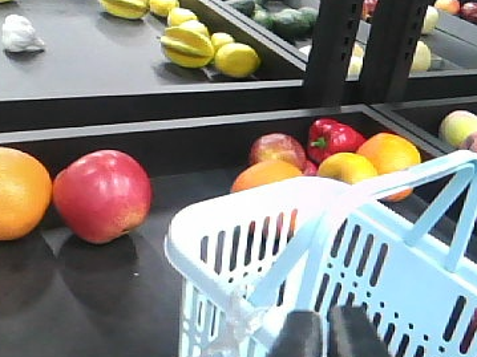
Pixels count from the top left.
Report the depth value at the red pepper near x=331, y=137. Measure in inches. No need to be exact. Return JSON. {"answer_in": 37}
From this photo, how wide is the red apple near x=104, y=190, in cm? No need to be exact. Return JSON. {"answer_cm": 9}
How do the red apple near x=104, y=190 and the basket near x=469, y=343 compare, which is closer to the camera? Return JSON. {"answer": "basket"}
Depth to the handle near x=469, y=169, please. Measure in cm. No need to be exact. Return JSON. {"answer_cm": 48}
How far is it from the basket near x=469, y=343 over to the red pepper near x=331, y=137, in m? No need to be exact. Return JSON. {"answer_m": 0.46}
